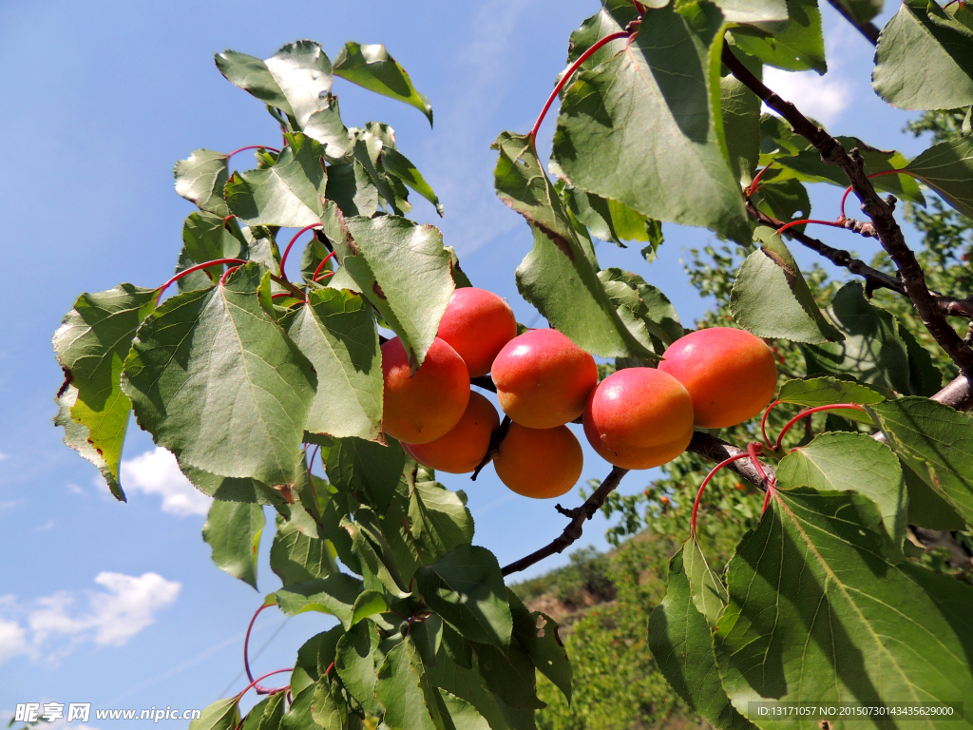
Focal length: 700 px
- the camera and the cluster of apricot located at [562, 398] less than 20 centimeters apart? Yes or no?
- no
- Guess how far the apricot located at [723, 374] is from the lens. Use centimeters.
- Close to 30.3 centimeters.
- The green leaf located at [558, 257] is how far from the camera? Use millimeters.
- Approximately 242 millimeters.
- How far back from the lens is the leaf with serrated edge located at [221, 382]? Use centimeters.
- Looks like 24.5 centimeters.
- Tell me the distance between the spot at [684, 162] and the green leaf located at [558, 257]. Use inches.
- About 2.4 inches.
